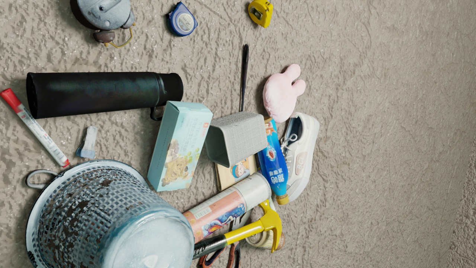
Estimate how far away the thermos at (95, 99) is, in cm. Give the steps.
Edges: (26, 96), (183, 96)
True size parallel to the image plane ≈ 26.3 cm
Apparent size = 183 − 26 = 157 px
Focal length ≈ 340 px
Distance = focal length × true size ÷ apparent size = 340 × 26.3 ÷ 157 = 57.0 cm
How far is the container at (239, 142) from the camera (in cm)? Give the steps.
Edges: (204, 142), (267, 141)
True size parallel to the image plane ≈ 13.7 cm
Apparent size = √((267 − 204)² + (142 − 141)²) = 63 px
Distance = focal length × true size ÷ apparent size = 340 × 13.7 ÷ 63 = 73.9 cm
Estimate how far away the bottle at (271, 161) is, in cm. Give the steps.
Edges: (264, 117), (287, 202)
True size parallel to the image plane ≈ 21.6 cm
Apparent size = √((287 − 264)² + (202 − 117)²) = 88 px
Distance = focal length × true size ÷ apparent size = 340 × 21.6 ÷ 88 = 83.5 cm
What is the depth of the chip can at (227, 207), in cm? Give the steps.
Edges: (191, 227), (268, 183)
True size parallel to the image plane ≈ 19.8 cm
Apparent size = √((268 − 191)² + (227 − 183)²) = 89 px
Distance = focal length × true size ÷ apparent size = 340 × 19.8 ÷ 89 = 75.6 cm
